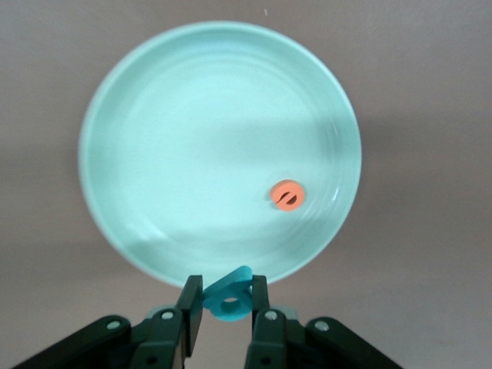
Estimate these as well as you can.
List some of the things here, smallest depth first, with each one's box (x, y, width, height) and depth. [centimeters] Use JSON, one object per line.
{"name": "turquoise plate", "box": [79, 22, 282, 265], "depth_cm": 22.8}
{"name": "orange round piece", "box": [270, 180, 35, 31], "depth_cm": 24.0}

